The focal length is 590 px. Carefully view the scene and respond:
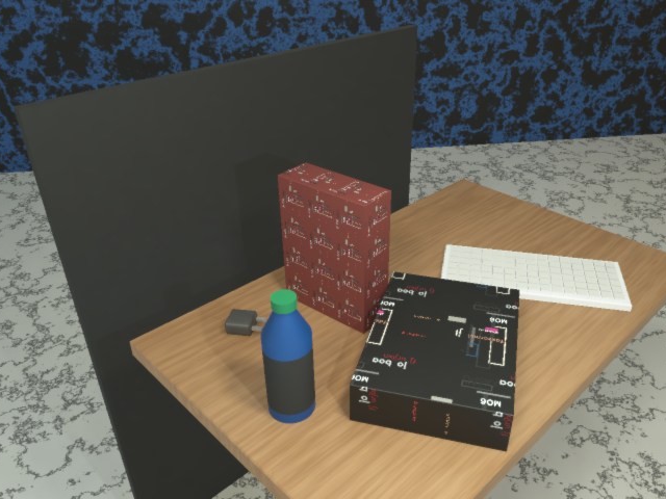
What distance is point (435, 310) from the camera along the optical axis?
0.828 m

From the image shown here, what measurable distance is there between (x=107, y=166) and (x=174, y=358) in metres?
0.324

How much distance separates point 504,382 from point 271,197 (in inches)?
25.66

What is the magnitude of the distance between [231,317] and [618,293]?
0.611m

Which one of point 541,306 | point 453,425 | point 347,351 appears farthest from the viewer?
point 541,306

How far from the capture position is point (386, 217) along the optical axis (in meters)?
0.823

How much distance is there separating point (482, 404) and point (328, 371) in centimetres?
22.9

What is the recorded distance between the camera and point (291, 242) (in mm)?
904

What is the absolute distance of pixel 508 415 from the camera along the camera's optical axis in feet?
2.167

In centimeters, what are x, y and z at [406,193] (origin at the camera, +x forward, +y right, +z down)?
(151.2, 18.9, -14.3)

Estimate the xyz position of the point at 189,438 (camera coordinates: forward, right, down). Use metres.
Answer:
(1.299, -0.310, 0.411)

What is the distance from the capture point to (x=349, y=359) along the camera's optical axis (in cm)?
83.7

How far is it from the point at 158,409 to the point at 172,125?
22.66 inches

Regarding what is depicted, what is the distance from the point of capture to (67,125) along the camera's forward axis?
87.6 cm

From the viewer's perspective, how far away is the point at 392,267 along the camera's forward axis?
3.405 ft

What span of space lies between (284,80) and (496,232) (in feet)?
1.638

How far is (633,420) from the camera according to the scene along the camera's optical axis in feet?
5.218

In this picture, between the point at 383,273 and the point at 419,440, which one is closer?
the point at 419,440

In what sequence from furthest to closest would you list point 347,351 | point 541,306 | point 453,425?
point 541,306
point 347,351
point 453,425

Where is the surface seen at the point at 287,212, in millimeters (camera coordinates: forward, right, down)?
(881, -67, -55)

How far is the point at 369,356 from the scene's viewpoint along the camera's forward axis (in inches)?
29.54

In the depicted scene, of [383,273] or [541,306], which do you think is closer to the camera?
[383,273]
